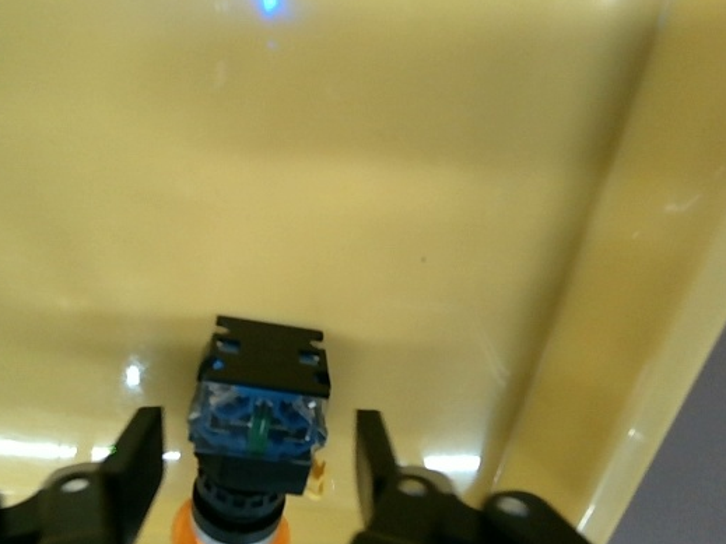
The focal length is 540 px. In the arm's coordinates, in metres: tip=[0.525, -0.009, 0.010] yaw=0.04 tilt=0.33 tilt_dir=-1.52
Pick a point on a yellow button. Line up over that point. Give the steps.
Yellow button: at (258, 442)
Going straight down, the gripper lands at: (263, 438)
Gap right in the image ~ -0.001 m
Gap up in the image ~ 0.012 m
Image right, in the arm's axes = (cos(yaw), sin(yaw)) = (cos(0.04), sin(0.04)) = (0.999, 0.040)
Image up, in the arm's axes = (-sin(yaw), cos(yaw)) = (-0.040, 0.999)
Move = gap right * image right + gap up * image up = -0.001 * (0.999, 0.040) + 0.012 * (-0.040, 0.999) = (-0.001, 0.012) m
Goal = tip + move = (0.525, -0.009) + (-0.001, 0.012) = (0.524, 0.003) m
Distance to move = sqrt((-0.001)**2 + 0.012**2) = 0.012 m
Lined up before moving (within 0.02 m)? 0.012 < 0.02, so yes
